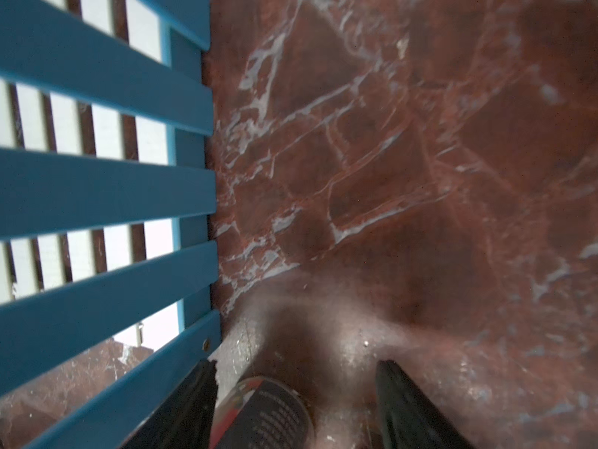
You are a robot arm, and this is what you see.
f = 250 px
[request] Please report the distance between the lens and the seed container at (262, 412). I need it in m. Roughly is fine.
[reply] 0.11 metres
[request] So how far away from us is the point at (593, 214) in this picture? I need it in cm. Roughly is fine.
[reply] 9 centimetres
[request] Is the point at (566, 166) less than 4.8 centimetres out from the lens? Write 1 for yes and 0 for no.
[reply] 0
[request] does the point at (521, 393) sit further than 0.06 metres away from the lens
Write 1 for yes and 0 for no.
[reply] 1
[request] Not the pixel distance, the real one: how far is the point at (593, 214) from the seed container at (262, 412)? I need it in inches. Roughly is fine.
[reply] 6 inches
